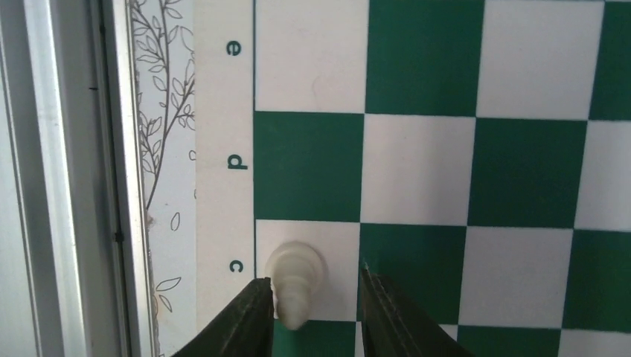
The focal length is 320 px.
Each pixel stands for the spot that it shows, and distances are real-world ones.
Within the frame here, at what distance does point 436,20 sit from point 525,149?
52 millimetres

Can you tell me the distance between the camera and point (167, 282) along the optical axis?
0.118 m

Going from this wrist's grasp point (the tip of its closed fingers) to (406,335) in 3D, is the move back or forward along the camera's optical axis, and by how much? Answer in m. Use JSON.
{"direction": "back", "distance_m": 0.034}

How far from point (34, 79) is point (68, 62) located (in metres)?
0.013

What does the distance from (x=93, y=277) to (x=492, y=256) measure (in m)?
0.148

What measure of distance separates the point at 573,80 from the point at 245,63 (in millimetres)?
108

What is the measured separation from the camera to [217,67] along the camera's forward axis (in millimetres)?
106

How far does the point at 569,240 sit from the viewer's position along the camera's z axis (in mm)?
111

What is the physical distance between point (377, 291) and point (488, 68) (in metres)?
0.080

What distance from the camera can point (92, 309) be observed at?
121 mm

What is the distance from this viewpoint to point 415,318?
66 millimetres

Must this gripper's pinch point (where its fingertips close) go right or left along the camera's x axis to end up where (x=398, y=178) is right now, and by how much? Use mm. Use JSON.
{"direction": "right", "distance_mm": 26}

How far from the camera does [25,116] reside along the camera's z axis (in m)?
0.109

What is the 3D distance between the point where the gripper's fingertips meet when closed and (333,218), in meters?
0.027

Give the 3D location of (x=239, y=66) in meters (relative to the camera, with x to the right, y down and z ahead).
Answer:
(-0.026, -0.038, 0.106)

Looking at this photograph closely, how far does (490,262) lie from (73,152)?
15.3 centimetres

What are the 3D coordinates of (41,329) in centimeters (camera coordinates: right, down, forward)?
(-10.3, 5.6, 11.9)

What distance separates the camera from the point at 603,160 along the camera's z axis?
4.20 inches

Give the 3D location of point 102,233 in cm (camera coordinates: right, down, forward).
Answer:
(-8.4, 2.0, 12.5)

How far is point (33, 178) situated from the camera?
0.367 feet

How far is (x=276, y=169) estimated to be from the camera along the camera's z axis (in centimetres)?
11.0

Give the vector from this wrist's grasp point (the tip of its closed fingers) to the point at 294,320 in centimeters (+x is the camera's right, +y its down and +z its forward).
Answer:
(-0.9, 1.1, 0.7)
